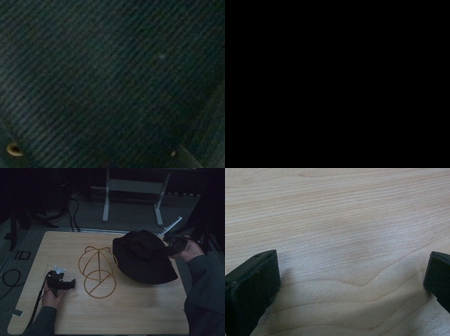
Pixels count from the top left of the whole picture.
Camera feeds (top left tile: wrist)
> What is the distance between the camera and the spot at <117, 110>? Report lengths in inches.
Somewhere near 2.6 in.
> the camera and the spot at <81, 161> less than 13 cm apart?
yep
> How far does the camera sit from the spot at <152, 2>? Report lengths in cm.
Depth: 6.4 cm.
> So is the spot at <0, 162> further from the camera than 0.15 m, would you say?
nope
